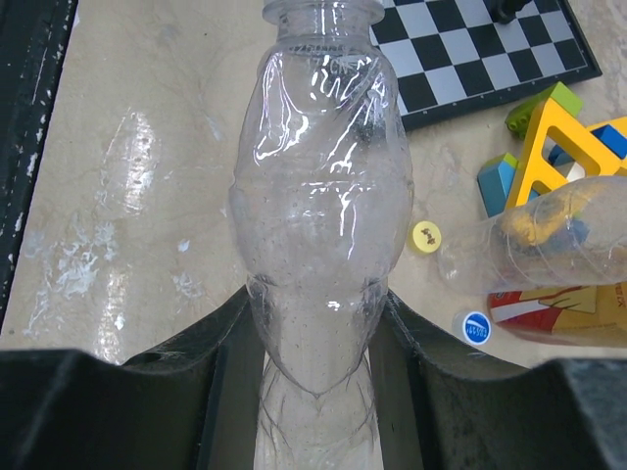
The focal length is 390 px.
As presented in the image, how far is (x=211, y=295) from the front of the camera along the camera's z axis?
294mm

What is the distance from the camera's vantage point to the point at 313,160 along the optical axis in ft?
0.283

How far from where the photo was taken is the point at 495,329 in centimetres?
35.5

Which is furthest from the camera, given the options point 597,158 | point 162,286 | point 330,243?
point 597,158

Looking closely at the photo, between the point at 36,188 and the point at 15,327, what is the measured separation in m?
0.098

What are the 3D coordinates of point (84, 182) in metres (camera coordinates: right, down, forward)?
(-0.176, -0.043, 0.284)

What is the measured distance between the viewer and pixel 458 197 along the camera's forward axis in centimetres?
37.2

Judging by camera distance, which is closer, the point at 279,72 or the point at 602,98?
the point at 279,72

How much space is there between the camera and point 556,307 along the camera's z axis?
0.290 m

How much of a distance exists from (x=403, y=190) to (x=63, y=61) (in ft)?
1.058

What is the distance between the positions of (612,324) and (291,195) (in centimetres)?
26.3

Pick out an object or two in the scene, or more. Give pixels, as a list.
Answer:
- clear bottle (324, 226)

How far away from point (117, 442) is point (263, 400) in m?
0.068

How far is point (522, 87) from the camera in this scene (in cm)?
39.6

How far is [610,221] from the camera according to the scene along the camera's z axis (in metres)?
0.200

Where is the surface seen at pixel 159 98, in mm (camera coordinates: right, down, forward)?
(-132, -116, 312)

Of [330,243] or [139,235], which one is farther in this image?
[139,235]

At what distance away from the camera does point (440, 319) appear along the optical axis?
34.3cm
